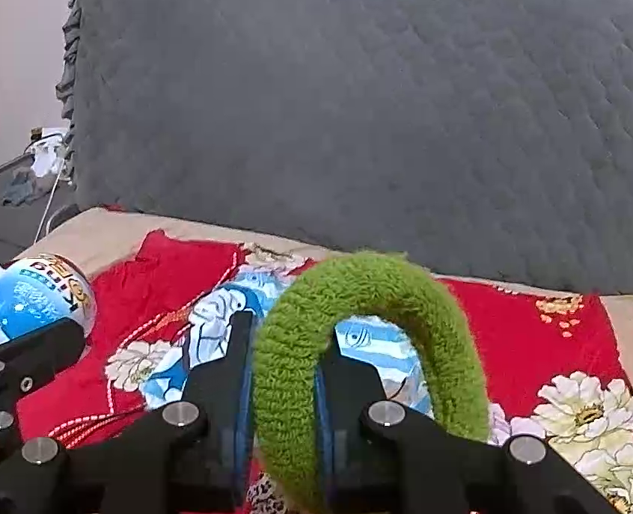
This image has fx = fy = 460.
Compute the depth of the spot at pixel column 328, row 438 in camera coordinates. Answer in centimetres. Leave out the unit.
7.9
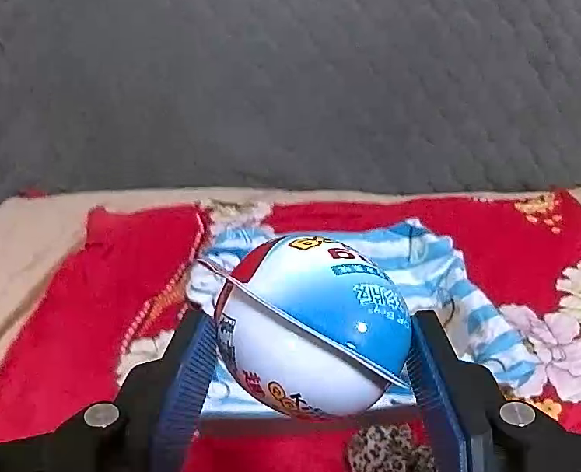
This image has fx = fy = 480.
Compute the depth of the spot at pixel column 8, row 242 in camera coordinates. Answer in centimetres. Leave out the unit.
66.6
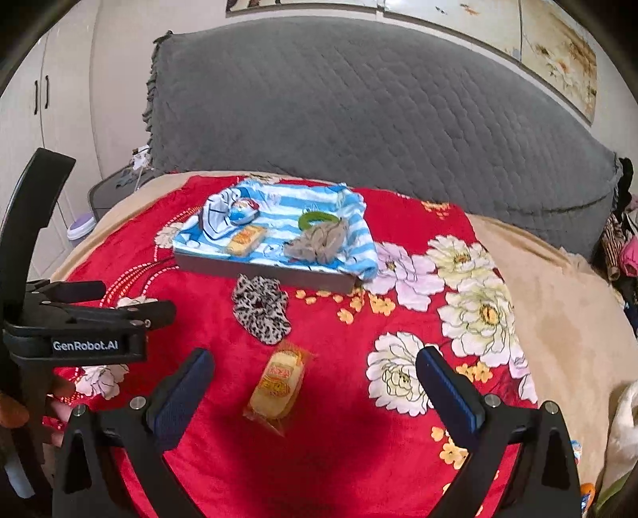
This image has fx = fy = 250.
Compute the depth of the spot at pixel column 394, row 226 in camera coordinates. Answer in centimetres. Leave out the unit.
48.9
